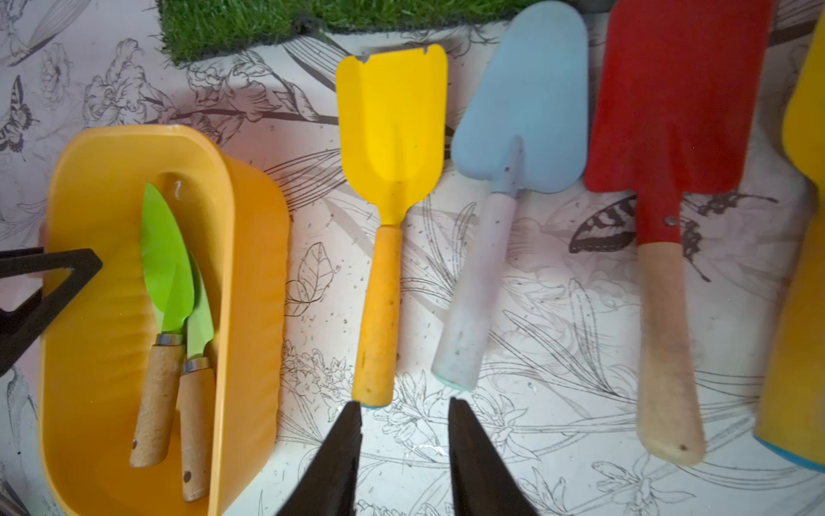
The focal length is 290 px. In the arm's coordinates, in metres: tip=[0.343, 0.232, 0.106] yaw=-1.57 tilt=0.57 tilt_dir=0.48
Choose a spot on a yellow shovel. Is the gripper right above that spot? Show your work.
Yellow shovel: pixel (393, 88)
Spot straight below the gripper: (439, 361)
Gap right in the picture ~ -0.032 m
Gap up in the picture ~ 0.149 m
Picture right, in the arm's axes = (cos(yaw), sin(yaw)) = (cos(-1.57), sin(-1.57)) = (0.001, -1.000)
Picture up, in the arm's axes = (-sin(yaw), cos(yaw)) = (1.000, 0.001)
Move = gap right * picture right + gap up * picture up = -0.032 * (0.001, -1.000) + 0.149 * (1.000, 0.001) = (0.149, 0.032) m
Target = tip + move = (0.343, 0.232) + (0.149, 0.032) = (0.492, 0.264) m
Distance to move = sqrt(0.149**2 + 0.032**2) = 0.152 m
Lined up (within 0.02 m)? 0.152 >= 0.02, so no
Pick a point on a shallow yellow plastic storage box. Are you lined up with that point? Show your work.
Shallow yellow plastic storage box: pixel (227, 203)
Spot straight below the gripper: (439, 361)
Gap right in the picture ~ -0.109 m
Gap up in the picture ~ 0.077 m
Picture right, in the arm's axes = (cos(yaw), sin(yaw)) = (cos(-1.57), sin(-1.57)) = (0.001, -1.000)
Picture up, in the arm's axes = (-sin(yaw), cos(yaw)) = (1.000, 0.001)
Move = gap right * picture right + gap up * picture up = -0.109 * (0.001, -1.000) + 0.077 * (1.000, 0.001) = (0.077, 0.109) m
Target = tip + move = (0.343, 0.232) + (0.077, 0.109) = (0.420, 0.341) m
Distance to move = sqrt(0.077**2 + 0.109**2) = 0.133 m
Lined up (within 0.02 m)? 0.133 >= 0.02, so no
